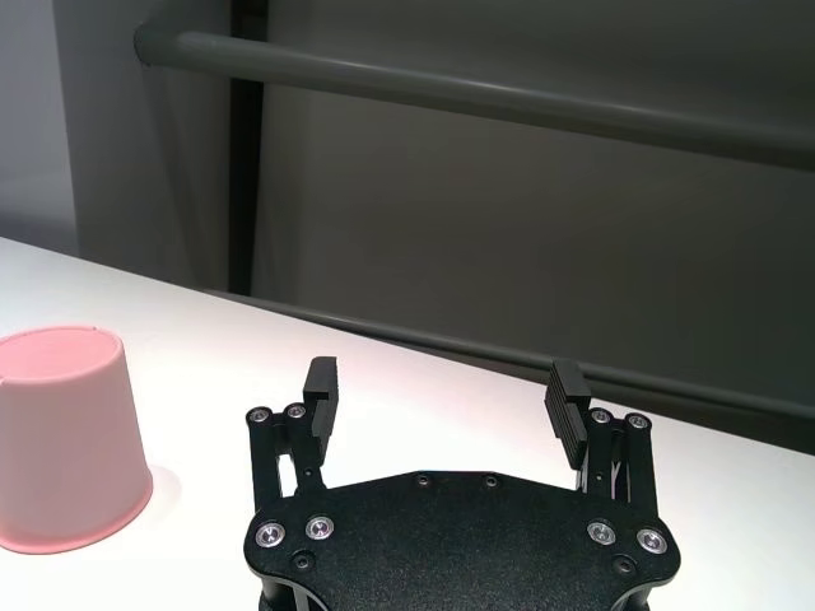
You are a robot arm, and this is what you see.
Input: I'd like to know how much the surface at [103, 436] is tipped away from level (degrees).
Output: 90
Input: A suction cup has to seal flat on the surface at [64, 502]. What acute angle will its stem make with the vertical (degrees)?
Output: 90
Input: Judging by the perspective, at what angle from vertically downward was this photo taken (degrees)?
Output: 67
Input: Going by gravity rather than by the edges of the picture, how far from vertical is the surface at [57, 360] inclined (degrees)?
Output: 89
